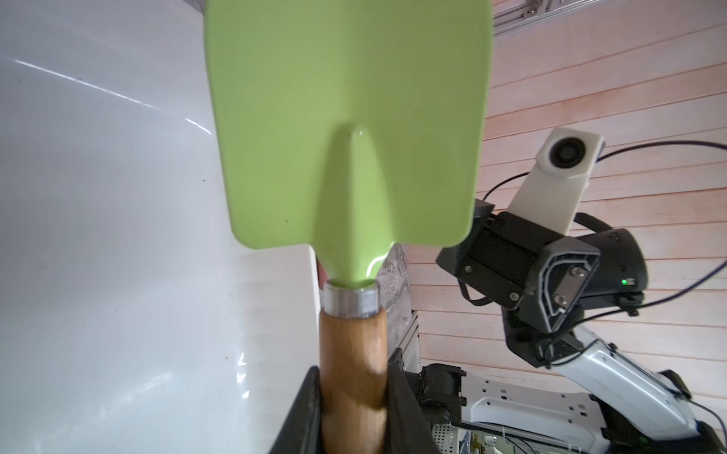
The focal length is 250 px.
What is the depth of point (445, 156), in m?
0.06
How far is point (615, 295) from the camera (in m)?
0.23
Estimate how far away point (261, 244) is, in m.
0.07
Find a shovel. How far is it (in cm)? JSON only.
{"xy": [349, 86], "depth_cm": 5.7}
